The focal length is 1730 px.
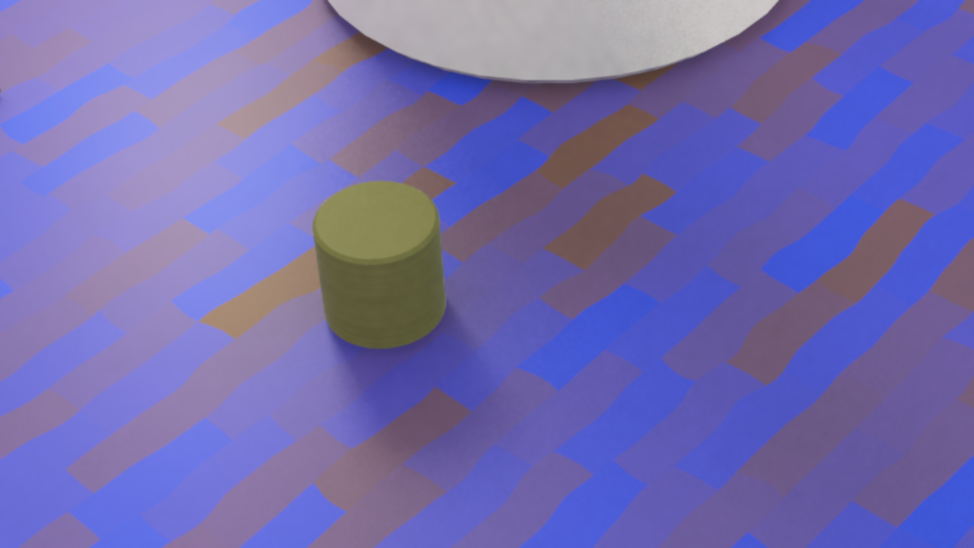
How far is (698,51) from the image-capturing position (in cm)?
46.0

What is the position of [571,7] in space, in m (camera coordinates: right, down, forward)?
(0.021, -0.067, 0.438)

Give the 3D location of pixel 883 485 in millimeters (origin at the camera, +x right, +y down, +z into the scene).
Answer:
(81, 43, 354)

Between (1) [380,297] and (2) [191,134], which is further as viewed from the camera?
(2) [191,134]

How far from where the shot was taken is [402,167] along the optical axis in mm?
436

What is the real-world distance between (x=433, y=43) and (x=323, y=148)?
0.137 feet

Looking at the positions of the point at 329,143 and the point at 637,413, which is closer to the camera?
the point at 637,413

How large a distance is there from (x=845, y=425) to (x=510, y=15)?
14.2 centimetres

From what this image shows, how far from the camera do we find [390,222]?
1.244 ft

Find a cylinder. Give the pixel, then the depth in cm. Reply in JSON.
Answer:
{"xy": [380, 264], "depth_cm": 37.1}

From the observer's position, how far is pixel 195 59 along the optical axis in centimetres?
47.4

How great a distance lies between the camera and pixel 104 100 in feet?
1.51

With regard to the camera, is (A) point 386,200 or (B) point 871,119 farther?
(B) point 871,119

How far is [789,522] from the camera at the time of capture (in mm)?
348

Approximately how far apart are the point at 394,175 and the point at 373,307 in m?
0.06

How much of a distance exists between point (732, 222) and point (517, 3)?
3.13 inches

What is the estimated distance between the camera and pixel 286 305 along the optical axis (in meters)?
0.40

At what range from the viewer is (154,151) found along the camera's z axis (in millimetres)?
445
